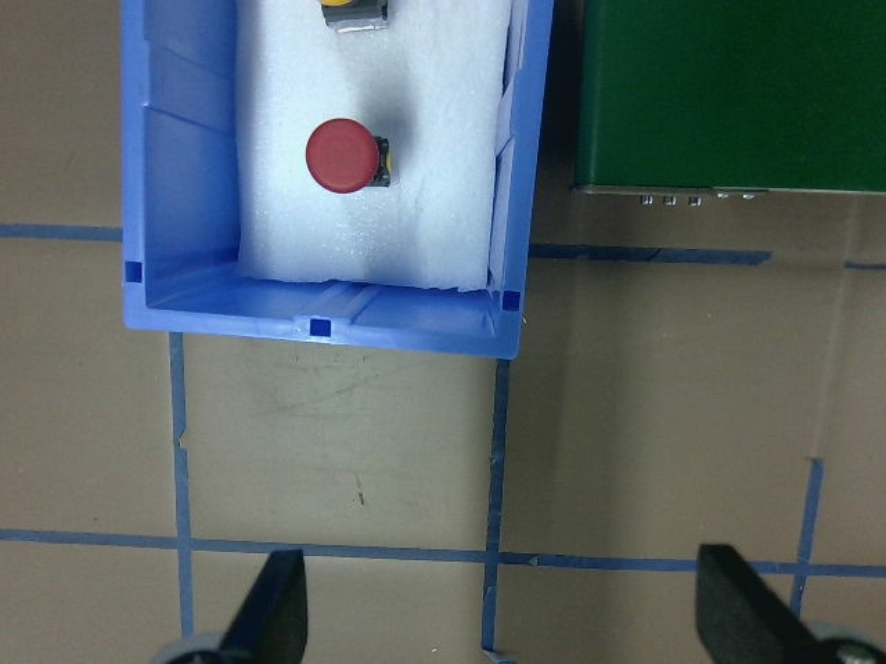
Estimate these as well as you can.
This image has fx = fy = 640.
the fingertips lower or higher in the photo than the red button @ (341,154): lower
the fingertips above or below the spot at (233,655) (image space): above
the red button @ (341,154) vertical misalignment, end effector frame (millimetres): up 131
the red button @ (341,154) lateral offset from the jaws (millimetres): left 69
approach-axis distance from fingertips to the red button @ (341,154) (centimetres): 18.9
